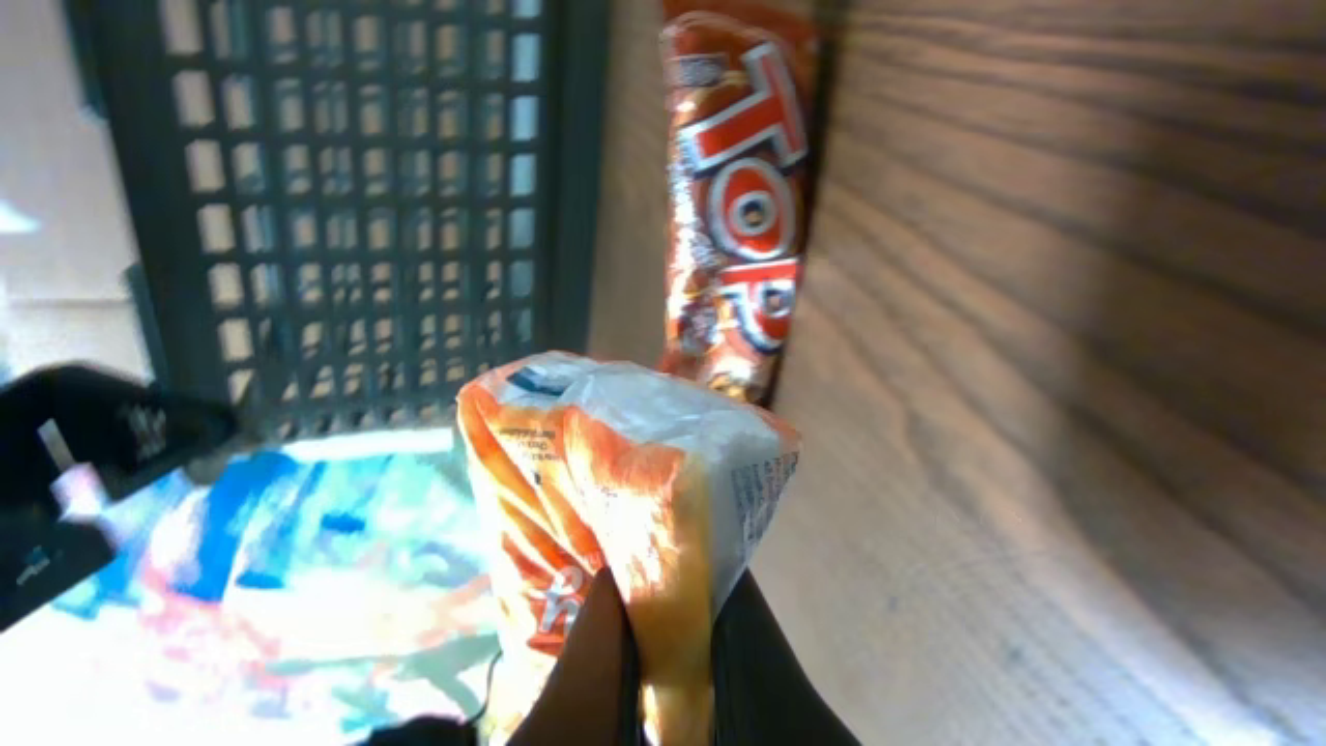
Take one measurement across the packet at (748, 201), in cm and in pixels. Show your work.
Actual size ≈ 3.9 cm
Opposite edges: (672, 201), (804, 201)
Size in pixels = 804 - 672 = 132 px
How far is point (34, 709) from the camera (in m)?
1.002
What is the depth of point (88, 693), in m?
1.013
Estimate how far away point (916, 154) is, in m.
0.156
